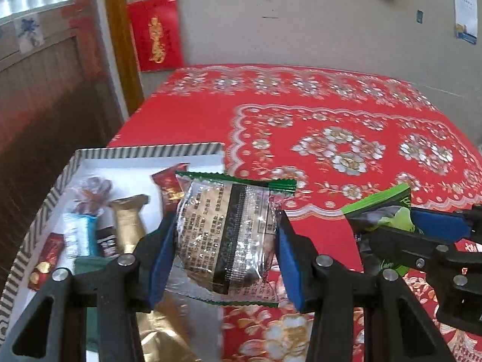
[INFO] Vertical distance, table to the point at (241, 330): 0.000 meters
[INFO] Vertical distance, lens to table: 0.211 meters
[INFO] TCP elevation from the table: 0.102 meters
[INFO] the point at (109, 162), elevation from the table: 0.017 meters
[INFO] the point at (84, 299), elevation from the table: 0.137 meters
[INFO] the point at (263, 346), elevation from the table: 0.000 meters
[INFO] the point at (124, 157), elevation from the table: 0.024 meters
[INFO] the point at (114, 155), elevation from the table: 0.028 meters
